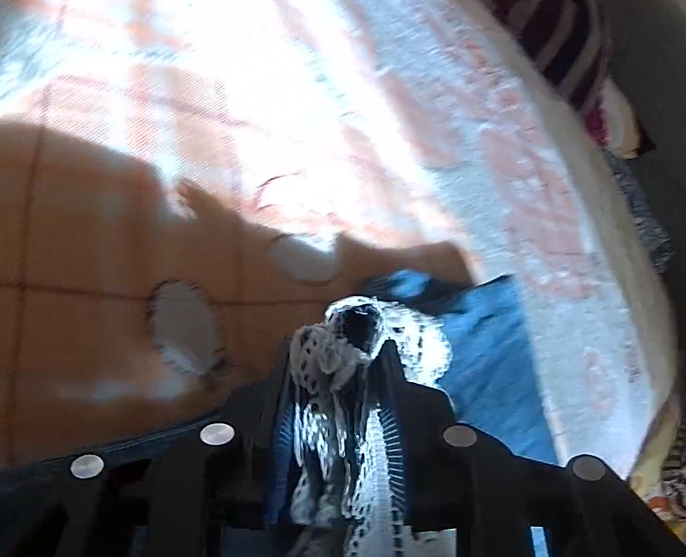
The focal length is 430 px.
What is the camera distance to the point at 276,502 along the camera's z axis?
7.5 centimetres

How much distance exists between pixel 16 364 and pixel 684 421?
109.5 centimetres

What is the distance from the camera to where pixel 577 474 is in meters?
0.067

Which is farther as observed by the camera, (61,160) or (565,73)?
(565,73)

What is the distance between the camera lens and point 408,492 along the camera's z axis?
0.072 meters

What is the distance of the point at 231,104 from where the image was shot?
17.3 centimetres

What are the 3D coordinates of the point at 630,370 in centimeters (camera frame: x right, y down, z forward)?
(35.4, 12.0, 43.6)

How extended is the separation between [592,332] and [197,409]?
379 mm

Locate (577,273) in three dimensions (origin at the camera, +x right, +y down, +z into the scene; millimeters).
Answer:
(241, -1, 396)

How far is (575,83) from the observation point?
0.893 meters

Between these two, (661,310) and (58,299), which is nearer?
(58,299)

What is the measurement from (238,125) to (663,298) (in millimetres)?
1201

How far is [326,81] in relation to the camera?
22.8 centimetres

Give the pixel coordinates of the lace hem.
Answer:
(365,459)

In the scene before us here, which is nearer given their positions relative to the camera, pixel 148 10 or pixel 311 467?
pixel 311 467

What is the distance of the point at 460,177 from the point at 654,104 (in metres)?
1.361

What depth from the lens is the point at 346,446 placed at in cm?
11.2

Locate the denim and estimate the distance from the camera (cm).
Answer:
(490, 360), 20.2 cm

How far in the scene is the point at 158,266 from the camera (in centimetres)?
12.8
